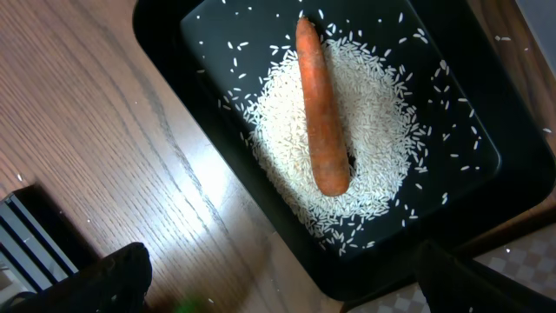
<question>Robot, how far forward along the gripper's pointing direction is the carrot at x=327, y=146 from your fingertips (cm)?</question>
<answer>Approx. 12.1 cm</answer>
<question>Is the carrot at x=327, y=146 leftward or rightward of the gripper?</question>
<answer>Right</answer>
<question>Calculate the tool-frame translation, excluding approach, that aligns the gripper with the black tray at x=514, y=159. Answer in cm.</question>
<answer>18.0 cm to the right / 2.4 cm down</answer>
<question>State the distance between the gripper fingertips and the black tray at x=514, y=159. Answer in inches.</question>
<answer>Approx. 8.6 in</answer>
